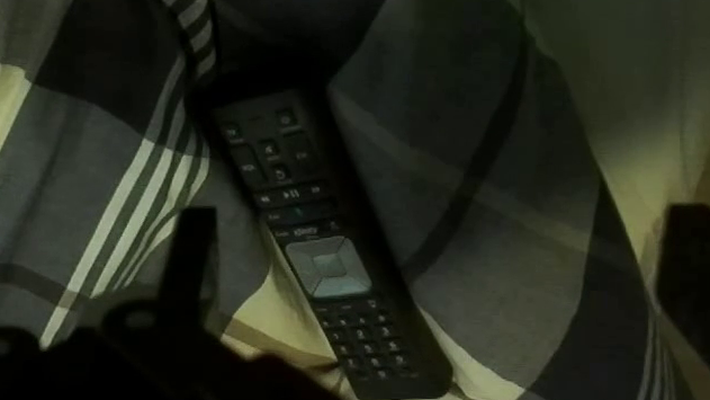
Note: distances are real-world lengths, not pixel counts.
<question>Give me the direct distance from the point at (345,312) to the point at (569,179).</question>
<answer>About 11.8 centimetres</answer>
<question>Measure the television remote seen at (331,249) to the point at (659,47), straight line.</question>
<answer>About 20.5 centimetres</answer>
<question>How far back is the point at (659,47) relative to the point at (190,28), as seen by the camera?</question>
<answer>About 11.7 centimetres</answer>
